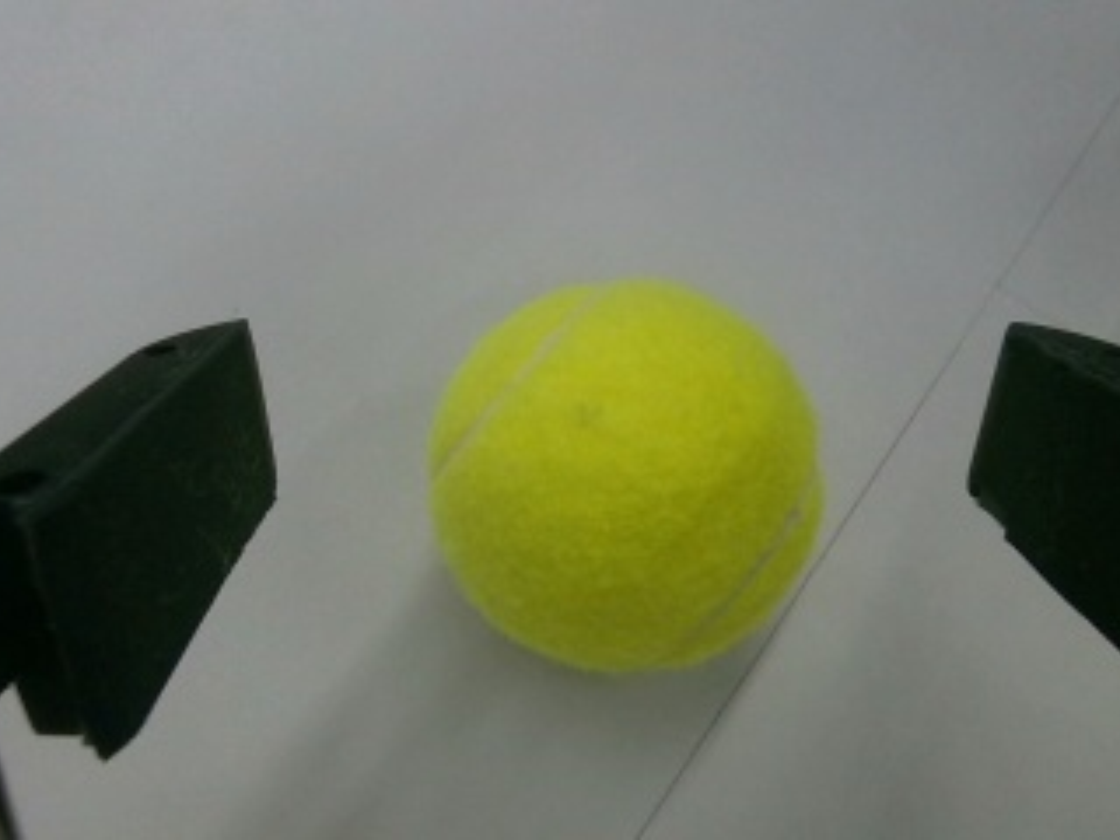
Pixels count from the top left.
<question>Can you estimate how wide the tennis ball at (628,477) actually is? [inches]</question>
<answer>2.3 inches</answer>
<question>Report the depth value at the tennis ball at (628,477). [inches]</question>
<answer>4.0 inches</answer>
